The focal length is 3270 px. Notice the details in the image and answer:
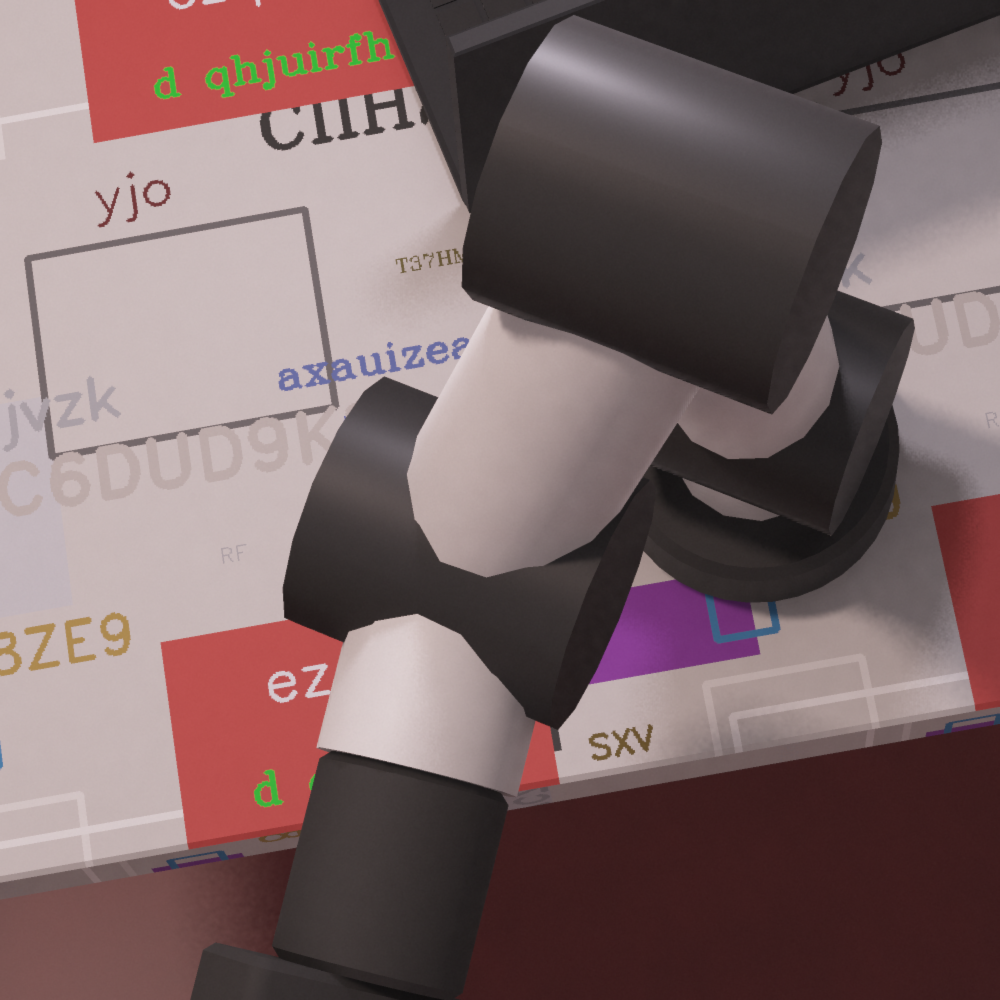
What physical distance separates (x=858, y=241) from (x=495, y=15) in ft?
0.57

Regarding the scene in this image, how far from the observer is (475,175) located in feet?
4.13

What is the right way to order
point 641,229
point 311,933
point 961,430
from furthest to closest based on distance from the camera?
1. point 961,430
2. point 311,933
3. point 641,229

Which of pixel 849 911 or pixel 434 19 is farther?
pixel 849 911

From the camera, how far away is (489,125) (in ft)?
3.96

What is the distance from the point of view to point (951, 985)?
193.9cm

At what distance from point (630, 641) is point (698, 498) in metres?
0.06

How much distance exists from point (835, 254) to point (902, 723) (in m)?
0.38

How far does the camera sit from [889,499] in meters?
1.24

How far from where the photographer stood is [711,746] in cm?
123.5

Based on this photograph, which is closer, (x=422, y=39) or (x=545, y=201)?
(x=545, y=201)

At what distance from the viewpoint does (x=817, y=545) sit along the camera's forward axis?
48.07 inches

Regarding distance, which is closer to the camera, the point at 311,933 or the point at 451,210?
the point at 311,933

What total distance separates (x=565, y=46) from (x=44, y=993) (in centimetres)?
121.3

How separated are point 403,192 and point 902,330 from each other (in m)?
0.26

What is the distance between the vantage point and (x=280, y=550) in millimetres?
1272

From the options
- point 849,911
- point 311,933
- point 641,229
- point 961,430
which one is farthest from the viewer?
point 849,911

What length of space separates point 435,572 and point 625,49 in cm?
18.1

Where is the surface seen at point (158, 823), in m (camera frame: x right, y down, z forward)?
(-0.129, 0.123, 1.240)

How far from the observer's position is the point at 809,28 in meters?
1.24

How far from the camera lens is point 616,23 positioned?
115.4 centimetres

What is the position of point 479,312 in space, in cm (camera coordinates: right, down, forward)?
(-0.8, -7.4, 129.9)

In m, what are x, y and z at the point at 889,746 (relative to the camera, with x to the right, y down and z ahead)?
(0.237, 0.150, 1.989)
